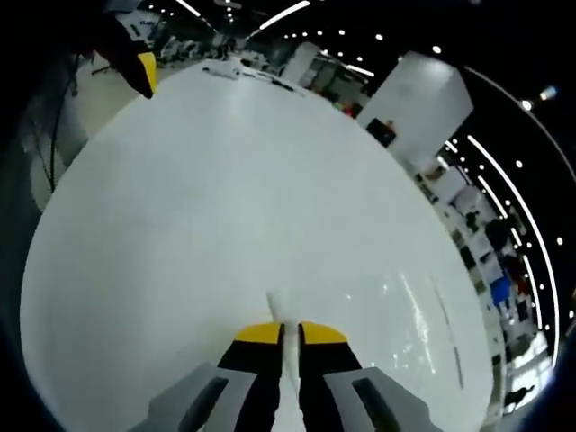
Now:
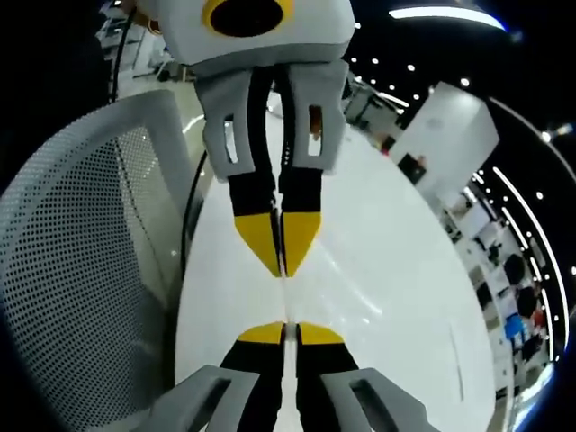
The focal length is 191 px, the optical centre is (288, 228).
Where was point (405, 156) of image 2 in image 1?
[373, 120]
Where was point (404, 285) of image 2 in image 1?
[366, 235]
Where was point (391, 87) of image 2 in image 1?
[359, 59]
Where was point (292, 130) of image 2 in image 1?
moved
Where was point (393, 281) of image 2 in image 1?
[346, 227]
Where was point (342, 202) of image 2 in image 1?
[270, 135]
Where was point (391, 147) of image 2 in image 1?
[358, 113]
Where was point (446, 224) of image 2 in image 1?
[421, 189]
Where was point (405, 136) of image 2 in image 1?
[372, 102]
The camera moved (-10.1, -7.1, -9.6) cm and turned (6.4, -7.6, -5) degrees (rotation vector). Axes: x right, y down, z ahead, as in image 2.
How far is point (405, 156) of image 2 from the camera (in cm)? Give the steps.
Same point in image 1: (373, 120)
Lens distortion: too large to triangulate
Estimated depth ≈ 200.0 cm
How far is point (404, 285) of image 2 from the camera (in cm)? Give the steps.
Same point in image 1: (366, 235)
Lens distortion: too large to triangulate
Estimated depth ≈ 33.2 cm
